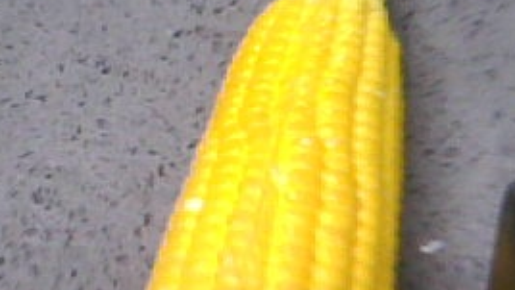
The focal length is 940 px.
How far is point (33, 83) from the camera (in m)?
0.261
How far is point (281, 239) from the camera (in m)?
0.182
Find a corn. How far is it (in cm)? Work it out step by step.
Pixel: (268, 275)
Endpoints: (169, 218), (401, 241)
Span in the image = √((401 − 169)² + (241 − 218)²) = 233 px
Physical span ≈ 4.8 cm
Distance from the camera = focal length × physical span / span in the image = 940 × 4.8 / 233 = 19.4 cm
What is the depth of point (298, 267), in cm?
17.9
